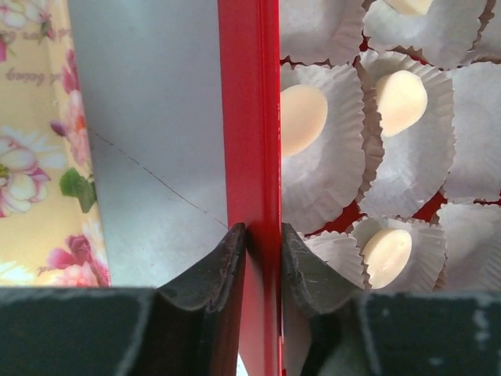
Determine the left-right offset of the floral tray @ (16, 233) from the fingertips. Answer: 104 mm left
